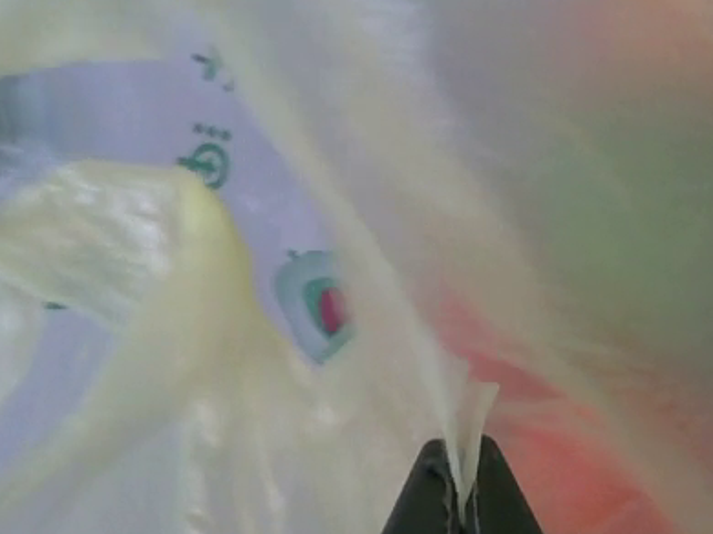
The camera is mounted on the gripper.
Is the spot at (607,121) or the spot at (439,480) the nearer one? The spot at (439,480)
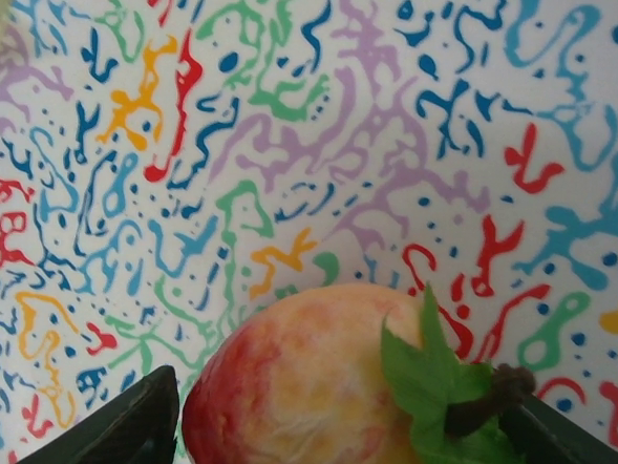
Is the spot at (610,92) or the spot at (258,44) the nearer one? The spot at (610,92)
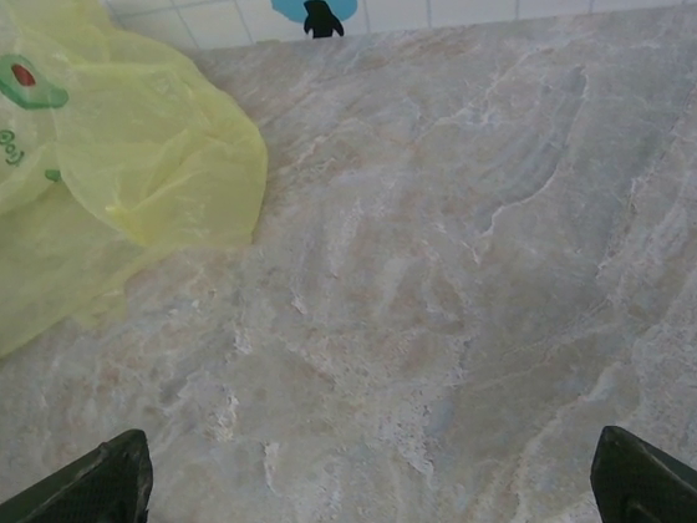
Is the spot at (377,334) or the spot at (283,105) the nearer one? The spot at (377,334)
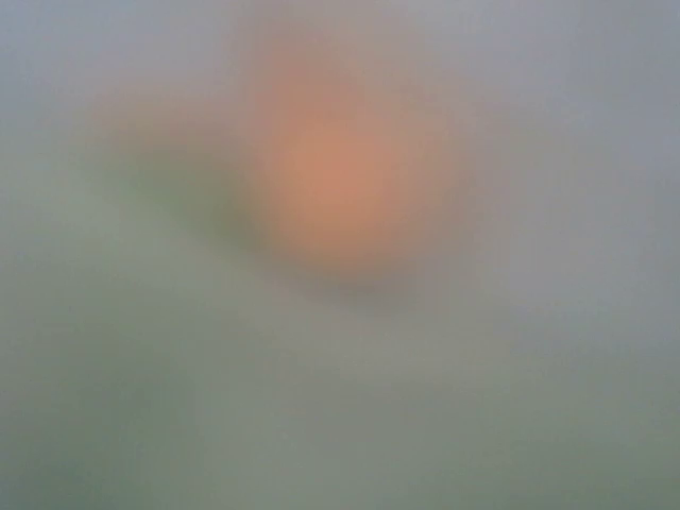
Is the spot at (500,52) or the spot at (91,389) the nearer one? The spot at (91,389)
